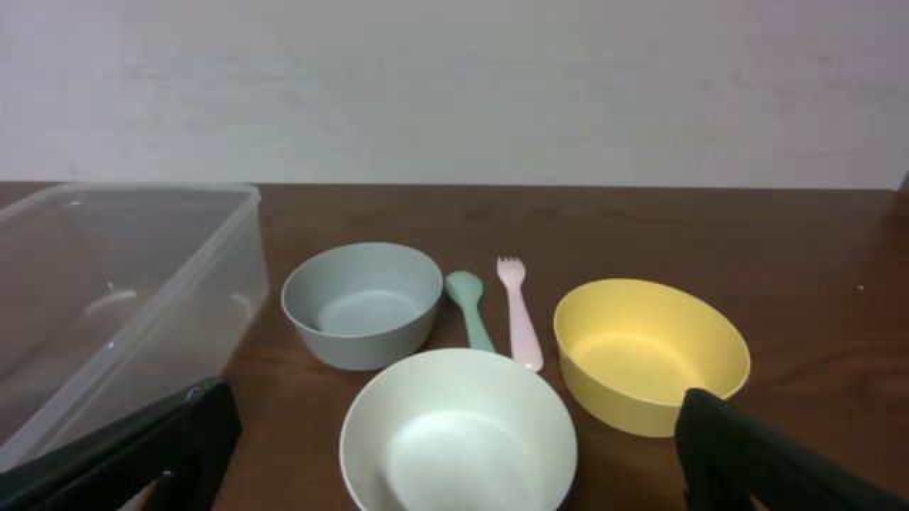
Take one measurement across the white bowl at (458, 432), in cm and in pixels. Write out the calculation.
Real size ≈ 11.9 cm
Edges: (343, 429), (573, 429)
Apparent size = 573 − 343 = 230 px
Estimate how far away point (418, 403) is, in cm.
28.2
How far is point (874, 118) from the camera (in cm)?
50.3
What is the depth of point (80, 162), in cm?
62.6
